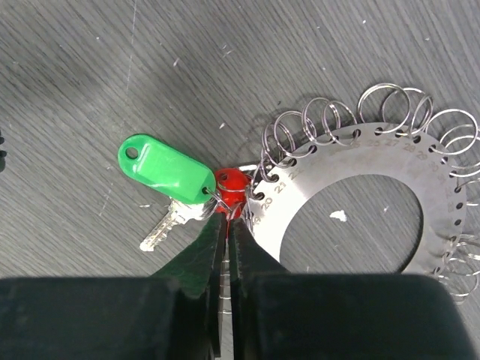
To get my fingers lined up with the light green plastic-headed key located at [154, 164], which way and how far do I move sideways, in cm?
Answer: 3.4 cm left, approximately.
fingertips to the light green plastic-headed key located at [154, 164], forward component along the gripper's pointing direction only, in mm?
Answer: Something like 22 mm.
